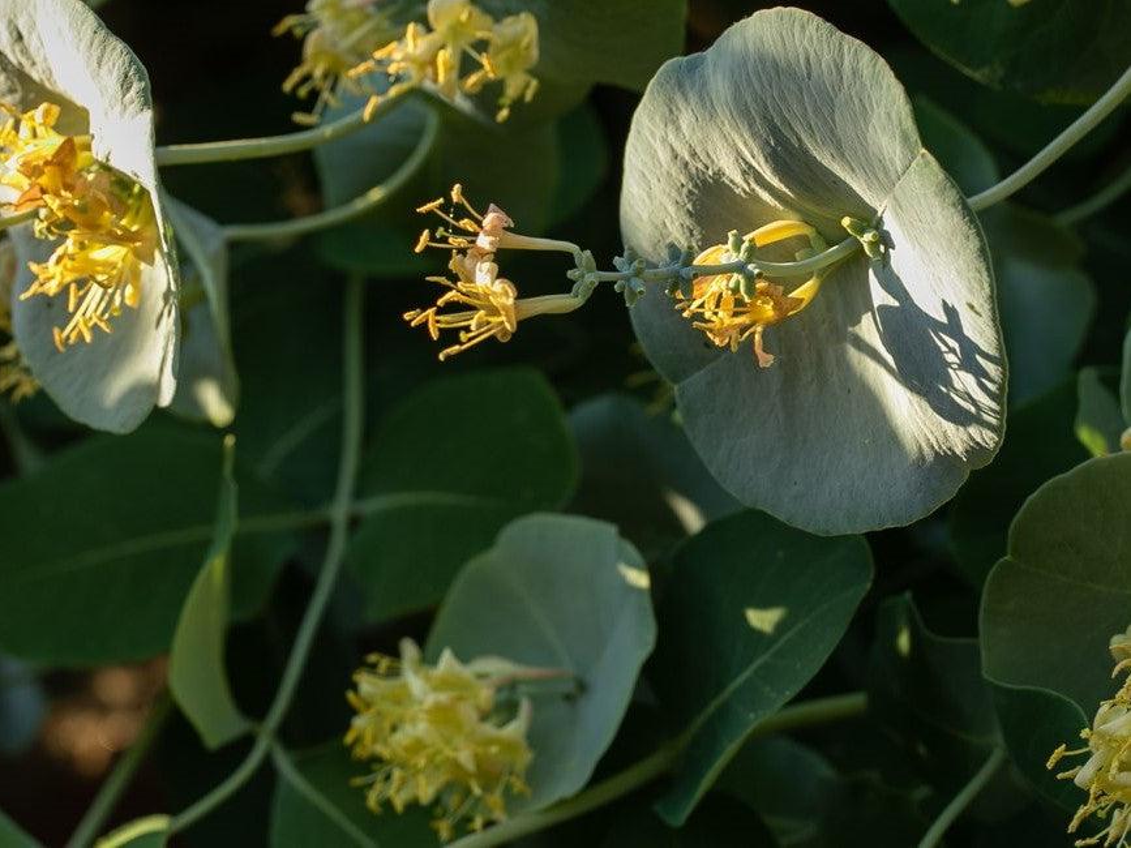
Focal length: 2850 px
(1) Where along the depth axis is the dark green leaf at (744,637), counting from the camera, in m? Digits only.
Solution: 0.388
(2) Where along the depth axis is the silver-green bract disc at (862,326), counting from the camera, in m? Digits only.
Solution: 0.351
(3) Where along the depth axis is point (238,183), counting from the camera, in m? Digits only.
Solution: 0.522
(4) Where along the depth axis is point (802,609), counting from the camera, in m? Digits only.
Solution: 0.380
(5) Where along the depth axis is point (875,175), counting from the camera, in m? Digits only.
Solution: 0.342
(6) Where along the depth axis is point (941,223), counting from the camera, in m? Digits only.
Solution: 0.331
